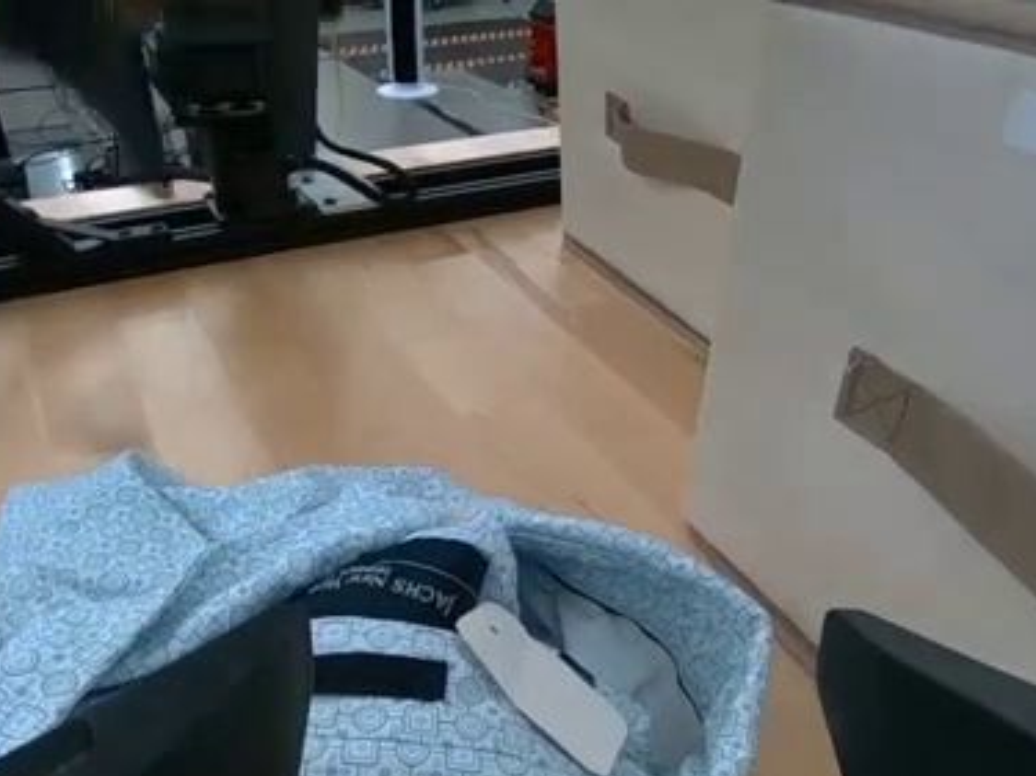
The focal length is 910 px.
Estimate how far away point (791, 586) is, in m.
0.32
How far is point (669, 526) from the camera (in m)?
0.39
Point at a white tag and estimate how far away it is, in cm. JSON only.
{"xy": [553, 694], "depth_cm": 21.6}
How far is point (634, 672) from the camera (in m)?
0.25
